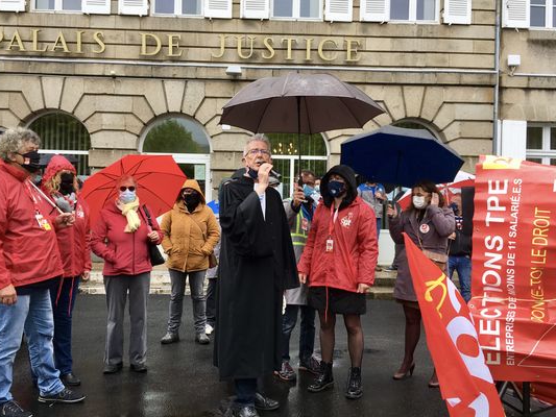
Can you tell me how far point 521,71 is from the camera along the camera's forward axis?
46.2 ft

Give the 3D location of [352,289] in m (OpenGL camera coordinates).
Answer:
(0.66, -0.72, -4.88)

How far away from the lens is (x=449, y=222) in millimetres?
5383

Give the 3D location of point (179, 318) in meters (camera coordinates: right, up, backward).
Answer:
(-1.23, -1.38, -6.81)

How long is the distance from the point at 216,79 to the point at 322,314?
31.8ft

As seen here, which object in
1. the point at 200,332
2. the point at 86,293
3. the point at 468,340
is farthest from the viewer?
the point at 86,293

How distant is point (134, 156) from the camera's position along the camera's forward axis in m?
5.64

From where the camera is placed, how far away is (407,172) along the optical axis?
5.80m

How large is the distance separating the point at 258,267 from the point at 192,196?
2679 millimetres

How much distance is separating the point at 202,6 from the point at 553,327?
1230cm

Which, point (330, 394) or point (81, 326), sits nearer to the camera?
point (330, 394)

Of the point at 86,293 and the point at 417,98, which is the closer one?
the point at 86,293

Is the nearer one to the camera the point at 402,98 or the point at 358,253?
the point at 358,253

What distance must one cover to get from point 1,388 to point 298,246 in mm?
2921

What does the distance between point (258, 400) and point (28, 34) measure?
12.0m

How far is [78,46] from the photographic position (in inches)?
525

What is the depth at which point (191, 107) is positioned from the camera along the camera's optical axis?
44.7ft

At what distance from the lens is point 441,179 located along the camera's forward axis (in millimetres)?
5775

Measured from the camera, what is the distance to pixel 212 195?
13.7 m

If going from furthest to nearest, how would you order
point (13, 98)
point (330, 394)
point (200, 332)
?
1. point (13, 98)
2. point (200, 332)
3. point (330, 394)

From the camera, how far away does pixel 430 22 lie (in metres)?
13.9

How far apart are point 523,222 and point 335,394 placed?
8.13 feet

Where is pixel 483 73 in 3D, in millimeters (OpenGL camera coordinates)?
(5188, 3411, -13878)
